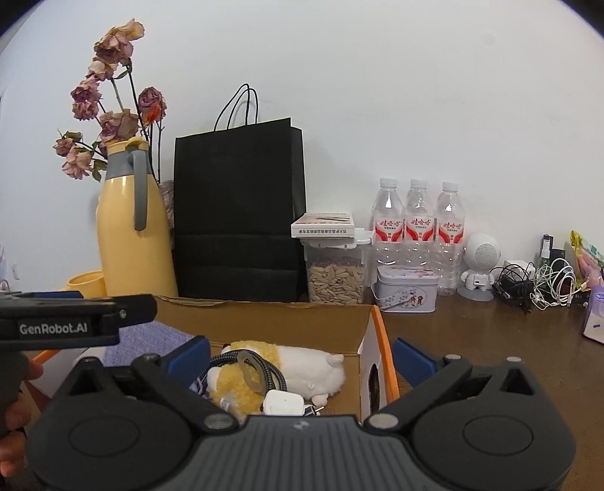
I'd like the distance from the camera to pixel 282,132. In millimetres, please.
426 millimetres
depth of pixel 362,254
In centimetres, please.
44 centimetres
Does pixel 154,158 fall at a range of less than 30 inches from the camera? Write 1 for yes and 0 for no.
1
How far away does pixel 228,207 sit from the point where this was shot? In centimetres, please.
49 centimetres
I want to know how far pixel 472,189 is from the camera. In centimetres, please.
49 centimetres
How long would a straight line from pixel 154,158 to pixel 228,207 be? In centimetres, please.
28 centimetres
